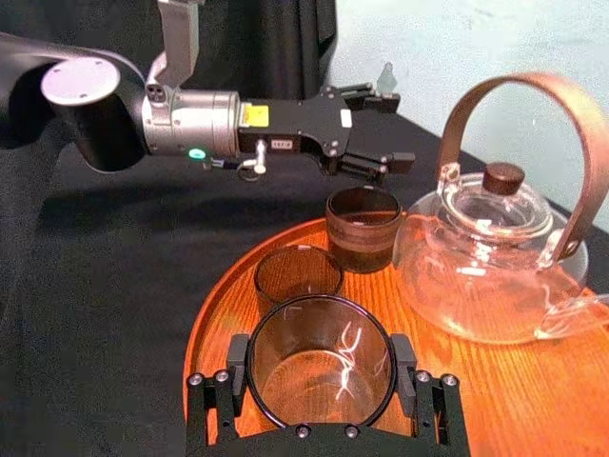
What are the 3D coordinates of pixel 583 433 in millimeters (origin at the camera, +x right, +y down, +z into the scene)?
(174, 126, 234)

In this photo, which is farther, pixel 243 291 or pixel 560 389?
pixel 243 291

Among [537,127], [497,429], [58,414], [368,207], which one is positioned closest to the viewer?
[497,429]

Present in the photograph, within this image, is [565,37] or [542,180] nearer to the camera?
[565,37]

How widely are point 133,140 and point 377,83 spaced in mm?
605

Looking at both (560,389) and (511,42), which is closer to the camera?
(560,389)

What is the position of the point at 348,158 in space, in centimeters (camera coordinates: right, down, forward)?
(3.5, -6.3, 31.4)

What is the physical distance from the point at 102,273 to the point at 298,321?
0.278 metres

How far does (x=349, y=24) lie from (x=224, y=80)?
33.8 centimetres

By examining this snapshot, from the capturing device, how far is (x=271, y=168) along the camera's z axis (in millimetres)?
562

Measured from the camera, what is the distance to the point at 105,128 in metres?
0.305

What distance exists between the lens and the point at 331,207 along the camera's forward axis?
36.2 cm

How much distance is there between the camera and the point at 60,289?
0.364m

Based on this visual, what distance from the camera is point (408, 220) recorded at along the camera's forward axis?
31.8cm

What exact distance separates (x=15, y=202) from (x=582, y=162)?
1.013m

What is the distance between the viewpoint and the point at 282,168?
0.558 meters

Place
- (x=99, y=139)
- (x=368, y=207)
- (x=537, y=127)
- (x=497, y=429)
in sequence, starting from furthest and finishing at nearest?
1. (x=537, y=127)
2. (x=368, y=207)
3. (x=99, y=139)
4. (x=497, y=429)

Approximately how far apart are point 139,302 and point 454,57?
0.547 meters

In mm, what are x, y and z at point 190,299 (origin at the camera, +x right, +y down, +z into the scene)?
(-108, 61, 348)

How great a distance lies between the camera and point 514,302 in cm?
25.8

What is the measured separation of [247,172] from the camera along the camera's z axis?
1.105 feet

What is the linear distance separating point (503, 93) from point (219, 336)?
1.542ft

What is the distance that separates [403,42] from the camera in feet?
2.200
